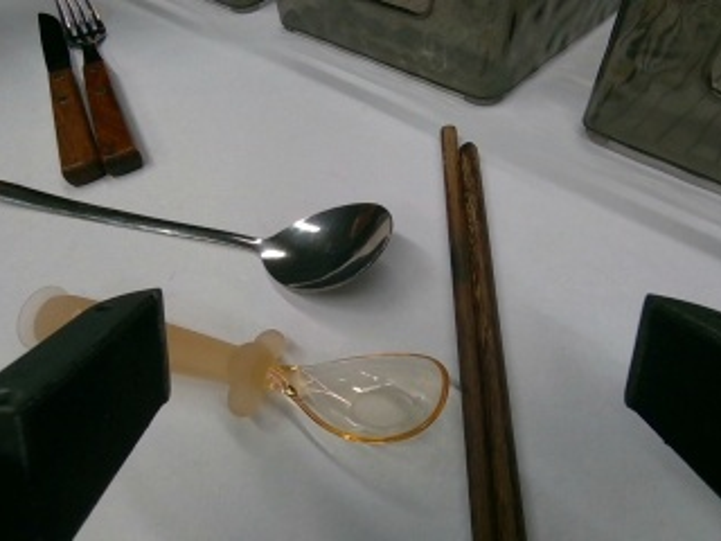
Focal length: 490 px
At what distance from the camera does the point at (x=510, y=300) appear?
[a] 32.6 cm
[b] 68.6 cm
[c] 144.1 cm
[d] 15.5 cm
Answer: d
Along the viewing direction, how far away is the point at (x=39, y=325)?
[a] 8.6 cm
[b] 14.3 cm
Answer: b
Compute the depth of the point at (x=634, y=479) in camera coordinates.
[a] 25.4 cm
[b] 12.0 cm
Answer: b
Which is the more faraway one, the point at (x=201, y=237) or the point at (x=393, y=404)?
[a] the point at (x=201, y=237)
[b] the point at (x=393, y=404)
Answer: a
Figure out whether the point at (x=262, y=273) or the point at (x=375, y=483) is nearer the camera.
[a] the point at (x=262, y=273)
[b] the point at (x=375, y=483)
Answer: b
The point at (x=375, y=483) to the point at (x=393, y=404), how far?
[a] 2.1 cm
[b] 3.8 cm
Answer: a
